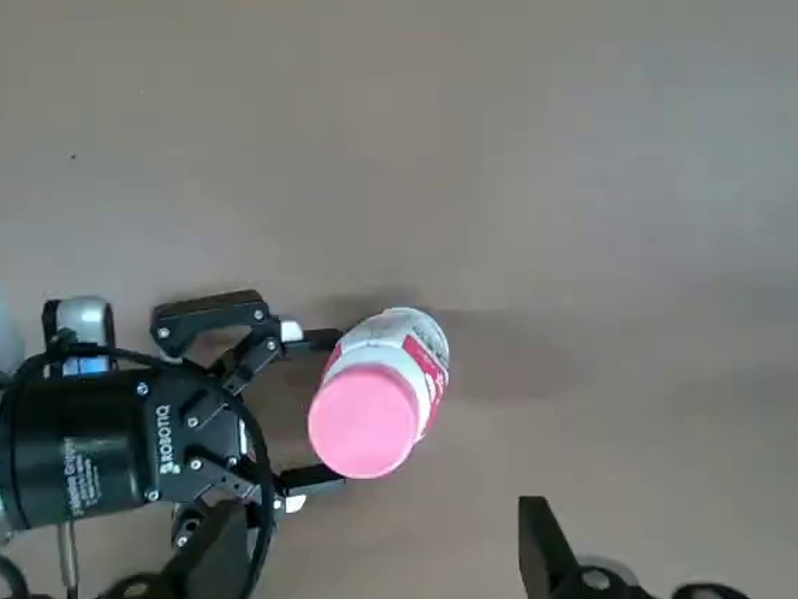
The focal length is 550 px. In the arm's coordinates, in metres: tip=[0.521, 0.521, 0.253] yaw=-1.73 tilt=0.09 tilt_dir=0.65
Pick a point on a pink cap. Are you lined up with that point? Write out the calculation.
Pink cap: pixel (362, 419)
Spot straight below the gripper: (400, 464)
Offset right in the picture ≈ -0.014 m
Offset up in the picture ≈ 0.016 m
Picture right, in the arm's axes = (cos(yaw), sin(yaw)) = (cos(-1.73), sin(-1.73)) = (-0.159, -0.987)
Picture up, in the arm's axes = (-sin(yaw), cos(yaw)) = (0.987, -0.159)
Move = offset right × picture right + offset up × picture up = -0.014 × (-0.159, -0.987) + 0.016 × (0.987, -0.159) = (0.018, 0.011) m
New position = tip + move = (0.521, 0.521) + (0.018, 0.011) = (0.539, 0.532) m
Distance to move = √(0.018² + 0.011²) = 0.021 m
Lined up (within 0.02 m)? 0.021 ≥ 0.02, so no
